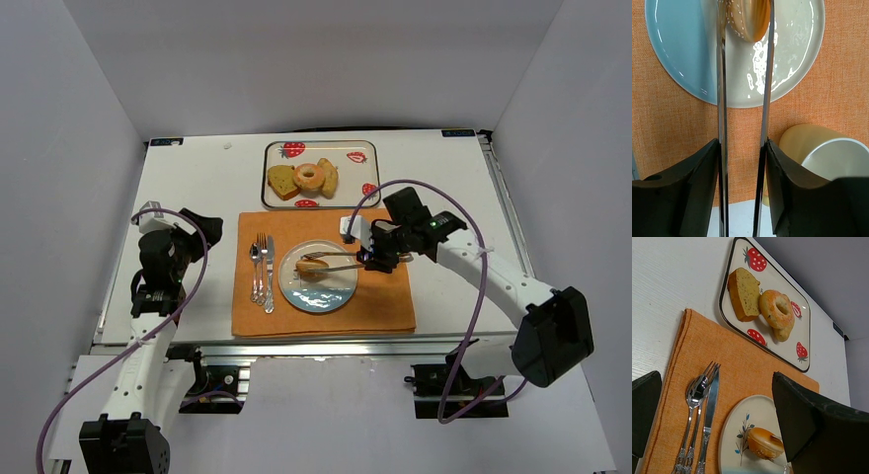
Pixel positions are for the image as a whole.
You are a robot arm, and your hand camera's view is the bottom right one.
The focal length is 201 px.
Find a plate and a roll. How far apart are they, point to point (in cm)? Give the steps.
Plate: pixel (739, 423), depth: about 37.1 cm
Roll: pixel (765, 443), depth: about 33.9 cm
Offset in the image plane: about 4.7 cm
Depth offset = 37.1 - 33.9 = 3.2 cm
Total distance = sqrt(offset in the image plane^2 + depth offset^2) = sqrt(4.7^2 + 3.2^2) = 5.7 cm
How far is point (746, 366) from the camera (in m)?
0.41
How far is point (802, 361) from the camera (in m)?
0.59
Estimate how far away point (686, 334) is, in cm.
32.0
